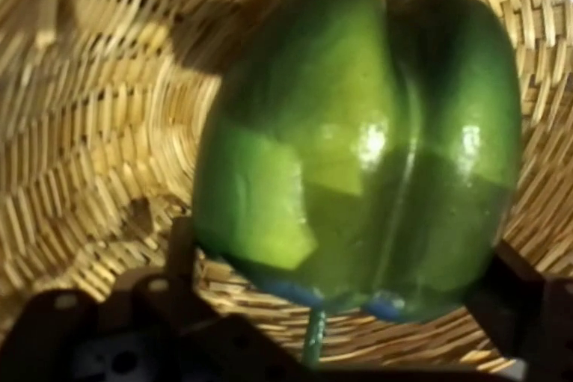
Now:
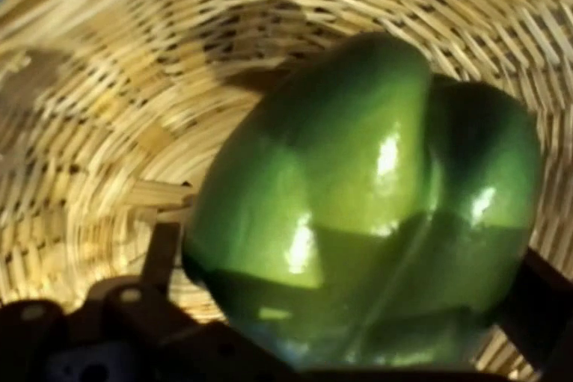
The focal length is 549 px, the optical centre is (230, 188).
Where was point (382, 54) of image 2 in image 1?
moved
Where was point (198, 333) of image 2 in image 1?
on the gripper
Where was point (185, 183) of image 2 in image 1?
hidden
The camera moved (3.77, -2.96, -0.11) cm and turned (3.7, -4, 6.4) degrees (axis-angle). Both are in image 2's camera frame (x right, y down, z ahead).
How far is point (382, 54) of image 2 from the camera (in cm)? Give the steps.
Same point in image 1: it moved, so can't triangulate
Depth ≈ 11.8 cm
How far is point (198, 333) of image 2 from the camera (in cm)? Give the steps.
Same point in image 1: it moves with the camera, so can't triangulate
Depth ≈ 9.5 cm
